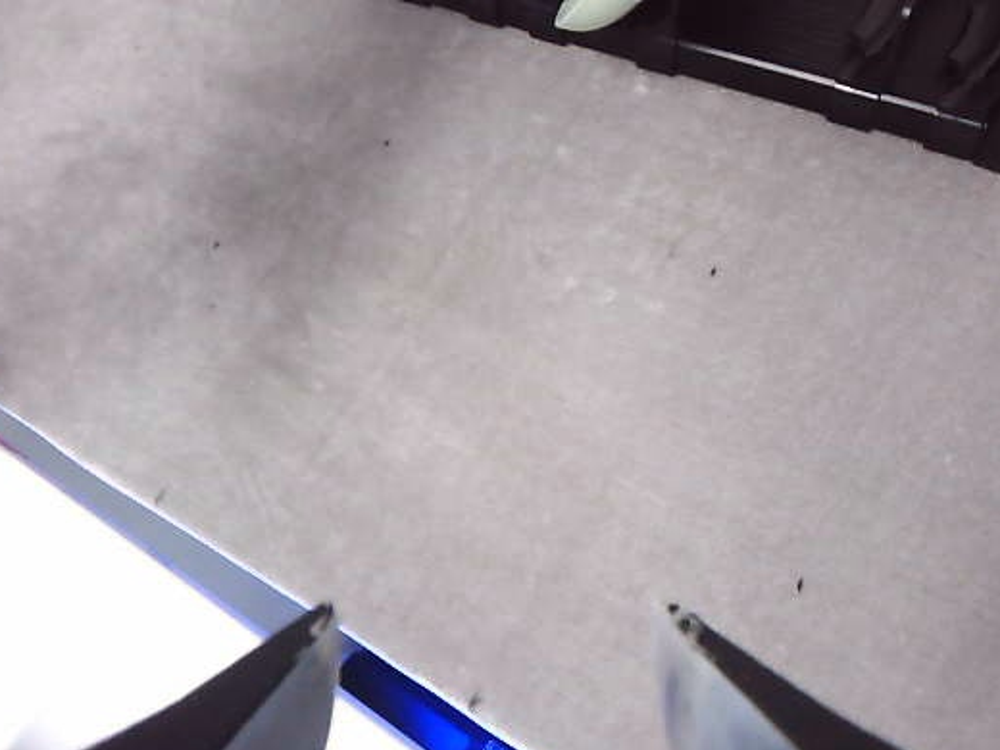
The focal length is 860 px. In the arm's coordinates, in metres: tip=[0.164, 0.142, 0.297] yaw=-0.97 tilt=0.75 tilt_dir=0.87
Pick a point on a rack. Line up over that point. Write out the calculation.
Rack: pixel (843, 58)
Going straight down, the gripper lands at: (653, 727)
Error right in the image ≈ 0.114 m
Error up in the image ≈ 0.333 m
Image right, in the arm's axes = (cos(yaw), sin(yaw)) = (cos(-0.97), sin(-0.97)) = (0.565, -0.825)
Image up, in the arm's axes = (-sin(yaw), cos(yaw)) = (0.825, 0.565)
Move = error right × image right + error up × image up = 0.114 × (0.565, -0.825) + 0.333 × (0.825, 0.565) = (0.339, 0.094) m
Target = tip + move = (0.164, 0.142) + (0.339, 0.094) = (0.503, 0.236) m
Length of the move = √(0.339² + 0.094²) = 0.352 m
Lined up before the move (within 0.02 m)? 0.352 ≥ 0.02, so no
